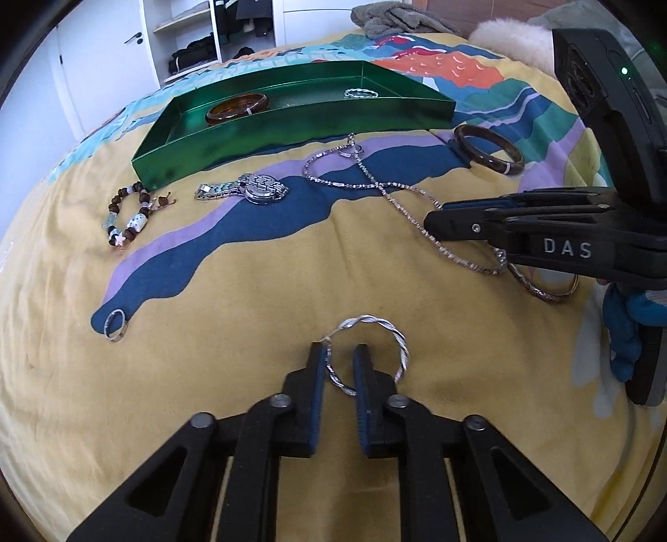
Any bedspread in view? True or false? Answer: true
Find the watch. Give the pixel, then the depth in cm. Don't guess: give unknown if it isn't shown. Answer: (259, 189), 15 cm
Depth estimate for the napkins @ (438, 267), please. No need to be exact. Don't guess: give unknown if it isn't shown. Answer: unknown
